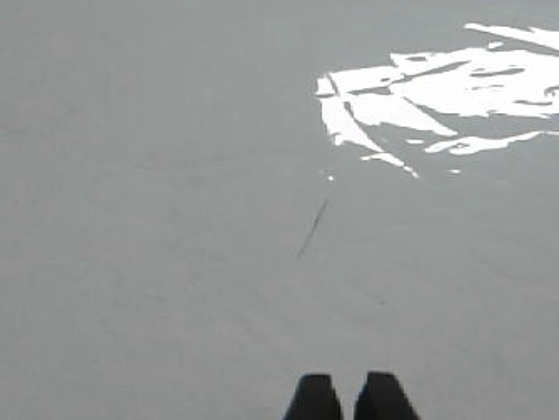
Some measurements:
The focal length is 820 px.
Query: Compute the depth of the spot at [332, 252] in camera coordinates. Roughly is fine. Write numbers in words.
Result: two hundred fifteen millimetres
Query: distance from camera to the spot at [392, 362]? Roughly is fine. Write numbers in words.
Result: two hundred five millimetres
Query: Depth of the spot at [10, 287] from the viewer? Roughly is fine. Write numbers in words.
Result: two hundred nineteen millimetres
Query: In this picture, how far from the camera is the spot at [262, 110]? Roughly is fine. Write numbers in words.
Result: two hundred thirty-one millimetres
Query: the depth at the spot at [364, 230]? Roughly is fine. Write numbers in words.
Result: two hundred seventeen millimetres
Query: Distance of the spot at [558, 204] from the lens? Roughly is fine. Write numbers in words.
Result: two hundred fifteen millimetres
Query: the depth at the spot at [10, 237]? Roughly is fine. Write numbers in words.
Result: two hundred twenty-four millimetres
